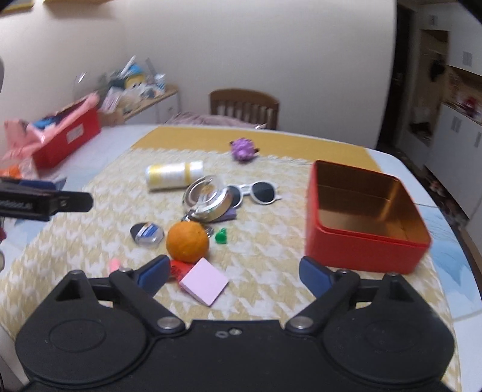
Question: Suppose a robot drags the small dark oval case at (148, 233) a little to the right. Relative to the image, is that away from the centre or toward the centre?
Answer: Toward the centre

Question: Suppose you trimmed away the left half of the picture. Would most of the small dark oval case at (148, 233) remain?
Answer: No

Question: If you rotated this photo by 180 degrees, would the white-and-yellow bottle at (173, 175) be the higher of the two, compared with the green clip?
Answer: No

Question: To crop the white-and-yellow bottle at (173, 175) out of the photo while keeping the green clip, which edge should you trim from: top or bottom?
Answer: Top

